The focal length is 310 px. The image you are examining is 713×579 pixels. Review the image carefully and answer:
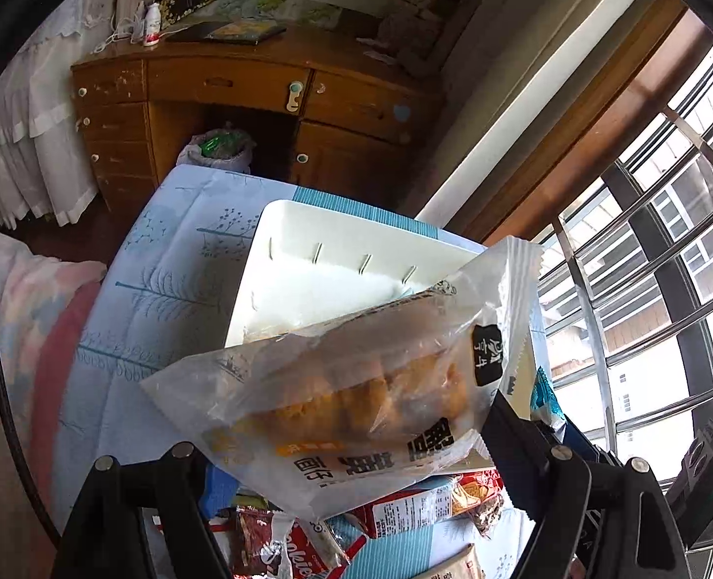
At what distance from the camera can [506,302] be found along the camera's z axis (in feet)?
0.285

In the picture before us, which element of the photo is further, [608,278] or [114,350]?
[608,278]

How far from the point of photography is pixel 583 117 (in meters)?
0.388

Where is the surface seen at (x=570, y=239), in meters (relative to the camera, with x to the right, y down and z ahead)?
(0.447, -0.113, 0.522)

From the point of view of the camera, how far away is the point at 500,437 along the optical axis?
81 mm

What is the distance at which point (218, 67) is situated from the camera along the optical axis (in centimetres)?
56.8

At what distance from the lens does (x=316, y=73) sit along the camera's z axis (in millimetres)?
609

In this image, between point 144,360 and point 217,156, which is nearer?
point 144,360

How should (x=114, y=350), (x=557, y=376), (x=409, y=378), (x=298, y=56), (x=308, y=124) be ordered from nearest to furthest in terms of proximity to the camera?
(x=409, y=378) < (x=114, y=350) < (x=557, y=376) < (x=298, y=56) < (x=308, y=124)

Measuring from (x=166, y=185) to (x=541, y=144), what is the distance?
0.689 m

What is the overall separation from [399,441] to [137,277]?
352 mm

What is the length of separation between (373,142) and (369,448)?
843 millimetres

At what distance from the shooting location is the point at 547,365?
1.364 ft

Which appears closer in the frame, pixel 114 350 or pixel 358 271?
pixel 114 350

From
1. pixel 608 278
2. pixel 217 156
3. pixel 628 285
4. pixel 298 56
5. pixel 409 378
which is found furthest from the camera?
pixel 217 156

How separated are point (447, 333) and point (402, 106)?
0.777 metres

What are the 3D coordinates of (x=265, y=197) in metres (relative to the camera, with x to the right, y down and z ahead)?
(-0.129, -0.131, 0.406)

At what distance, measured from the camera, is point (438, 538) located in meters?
0.246

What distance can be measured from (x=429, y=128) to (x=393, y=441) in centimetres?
82.6

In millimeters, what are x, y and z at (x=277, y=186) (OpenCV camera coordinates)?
(-118, -154, 423)

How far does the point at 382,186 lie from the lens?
91.5 centimetres

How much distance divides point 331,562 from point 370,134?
2.893 feet

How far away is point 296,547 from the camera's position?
0.184 m
